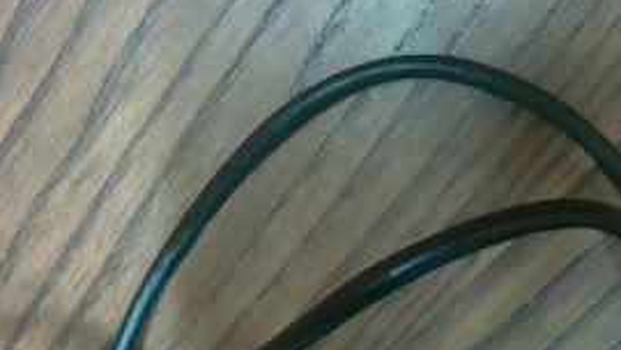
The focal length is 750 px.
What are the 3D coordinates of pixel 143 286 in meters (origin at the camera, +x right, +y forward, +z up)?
(-0.033, 0.159, -0.023)

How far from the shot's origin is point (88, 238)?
6.30 inches

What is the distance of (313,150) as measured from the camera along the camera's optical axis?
14.5 cm

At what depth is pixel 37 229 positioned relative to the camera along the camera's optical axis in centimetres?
16.2

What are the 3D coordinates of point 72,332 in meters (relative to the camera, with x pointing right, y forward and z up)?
(-0.049, 0.165, -0.033)

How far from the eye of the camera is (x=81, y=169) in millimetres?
157

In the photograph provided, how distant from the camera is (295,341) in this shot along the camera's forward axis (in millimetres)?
152

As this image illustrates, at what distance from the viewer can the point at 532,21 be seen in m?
0.13

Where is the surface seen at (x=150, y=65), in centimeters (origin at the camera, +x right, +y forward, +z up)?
(-2.9, 15.0, 2.1)

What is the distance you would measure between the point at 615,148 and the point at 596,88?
0.01 m

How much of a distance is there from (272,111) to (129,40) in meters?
0.03

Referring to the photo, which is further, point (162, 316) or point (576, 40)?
point (162, 316)

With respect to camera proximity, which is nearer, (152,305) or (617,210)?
(617,210)

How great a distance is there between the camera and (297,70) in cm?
14.3

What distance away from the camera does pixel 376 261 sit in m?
0.15

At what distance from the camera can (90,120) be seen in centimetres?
15.5

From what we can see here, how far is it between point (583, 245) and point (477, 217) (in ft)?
0.07

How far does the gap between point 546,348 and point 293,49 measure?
0.246 feet

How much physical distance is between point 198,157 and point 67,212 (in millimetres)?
31

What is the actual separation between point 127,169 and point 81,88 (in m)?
0.02

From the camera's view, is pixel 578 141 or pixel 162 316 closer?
pixel 578 141
